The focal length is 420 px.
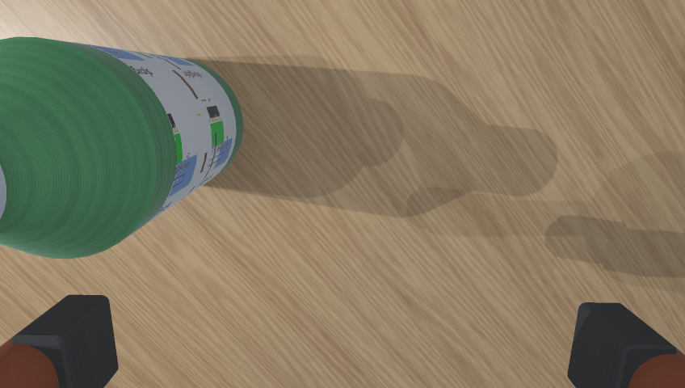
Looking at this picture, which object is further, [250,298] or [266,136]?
[250,298]

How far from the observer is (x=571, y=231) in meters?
0.243

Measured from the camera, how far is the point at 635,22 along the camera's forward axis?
0.215m

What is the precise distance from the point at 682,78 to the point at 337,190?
7.50 inches

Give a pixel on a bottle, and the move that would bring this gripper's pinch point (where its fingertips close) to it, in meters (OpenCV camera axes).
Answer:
(103, 141), offset (-0.065, -0.047, 0.017)

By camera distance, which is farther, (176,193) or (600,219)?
(600,219)

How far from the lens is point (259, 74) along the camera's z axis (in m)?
0.224

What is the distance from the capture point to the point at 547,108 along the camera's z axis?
0.226 m

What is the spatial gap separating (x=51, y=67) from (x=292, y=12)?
130 mm

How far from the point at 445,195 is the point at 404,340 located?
95mm

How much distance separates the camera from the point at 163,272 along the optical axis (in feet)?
0.835

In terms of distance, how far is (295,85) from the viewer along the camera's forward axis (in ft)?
0.740

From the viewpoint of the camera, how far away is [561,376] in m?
0.268

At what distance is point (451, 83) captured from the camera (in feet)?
0.734

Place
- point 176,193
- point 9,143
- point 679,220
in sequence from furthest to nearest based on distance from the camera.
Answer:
point 679,220, point 176,193, point 9,143

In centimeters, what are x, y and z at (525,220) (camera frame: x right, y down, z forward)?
(10.4, 1.5, 24.2)

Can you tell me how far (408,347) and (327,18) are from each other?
197 mm

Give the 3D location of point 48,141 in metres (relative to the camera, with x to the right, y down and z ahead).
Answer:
(-0.072, -0.013, 0.105)
